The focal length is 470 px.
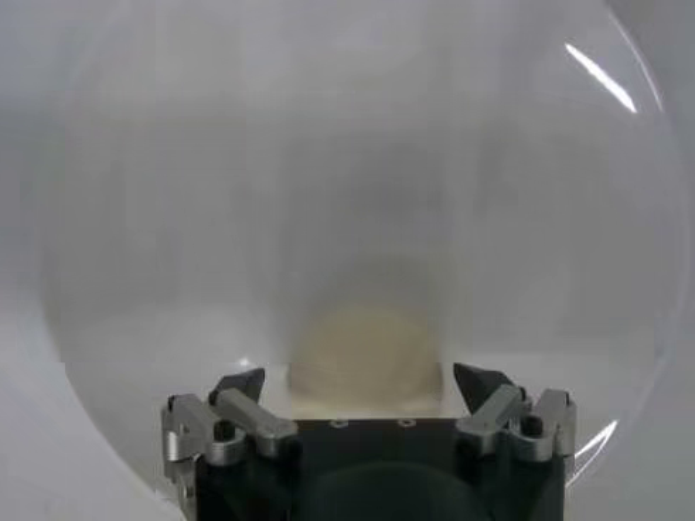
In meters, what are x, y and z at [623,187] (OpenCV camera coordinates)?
(0.144, -0.038, 0.244)

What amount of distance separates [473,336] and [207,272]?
14.2 cm

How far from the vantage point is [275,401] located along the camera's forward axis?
24.0cm

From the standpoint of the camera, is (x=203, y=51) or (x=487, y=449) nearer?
(x=487, y=449)

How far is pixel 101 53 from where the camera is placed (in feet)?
0.755

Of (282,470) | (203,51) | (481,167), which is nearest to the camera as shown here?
(282,470)

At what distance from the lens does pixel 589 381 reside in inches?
9.87

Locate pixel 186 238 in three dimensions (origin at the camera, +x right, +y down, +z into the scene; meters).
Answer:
(-0.080, -0.011, 0.230)

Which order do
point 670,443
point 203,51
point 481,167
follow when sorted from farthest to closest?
point 670,443, point 481,167, point 203,51

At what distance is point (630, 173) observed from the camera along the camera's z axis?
0.243m

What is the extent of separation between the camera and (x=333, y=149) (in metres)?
0.237

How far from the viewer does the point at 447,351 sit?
246mm

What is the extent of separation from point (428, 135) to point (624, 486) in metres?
0.228

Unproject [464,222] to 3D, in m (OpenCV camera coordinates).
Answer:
(0.061, -0.019, 0.245)

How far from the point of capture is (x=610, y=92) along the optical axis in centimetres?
23.5

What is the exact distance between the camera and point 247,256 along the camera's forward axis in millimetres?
236

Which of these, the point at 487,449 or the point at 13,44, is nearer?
the point at 487,449

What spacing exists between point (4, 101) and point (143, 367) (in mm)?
148

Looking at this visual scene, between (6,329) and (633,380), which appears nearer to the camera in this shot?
(6,329)

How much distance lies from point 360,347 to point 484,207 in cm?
9.8

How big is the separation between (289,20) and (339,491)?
0.681 feet

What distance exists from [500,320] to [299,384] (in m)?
0.111

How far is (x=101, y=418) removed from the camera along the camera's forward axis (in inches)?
8.49
